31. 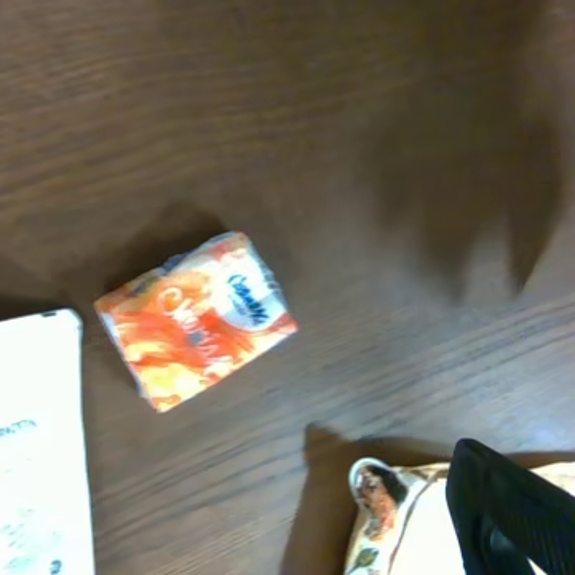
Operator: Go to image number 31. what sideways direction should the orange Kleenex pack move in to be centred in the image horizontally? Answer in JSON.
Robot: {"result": "right"}
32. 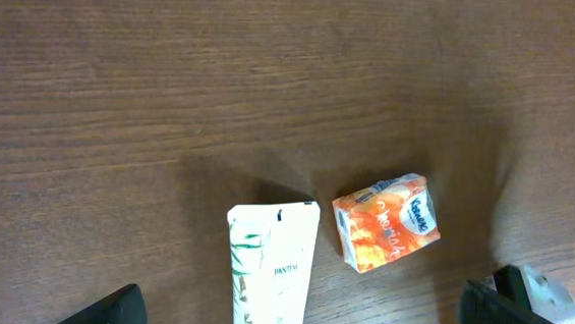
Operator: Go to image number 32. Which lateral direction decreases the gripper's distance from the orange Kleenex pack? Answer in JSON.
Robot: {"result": "right"}
